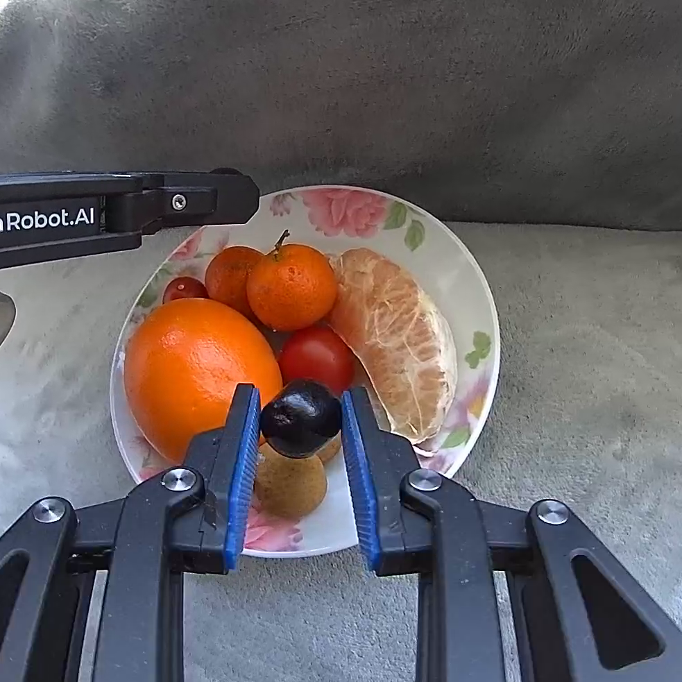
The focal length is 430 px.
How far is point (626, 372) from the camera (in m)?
0.148
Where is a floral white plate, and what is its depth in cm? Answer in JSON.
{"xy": [329, 216], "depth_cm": 22.0}
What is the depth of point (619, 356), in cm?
15.3
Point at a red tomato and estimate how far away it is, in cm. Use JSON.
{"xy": [313, 351], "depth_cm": 17.2}
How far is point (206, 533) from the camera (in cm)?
6.8
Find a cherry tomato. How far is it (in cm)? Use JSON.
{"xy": [182, 286], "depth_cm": 20.3}
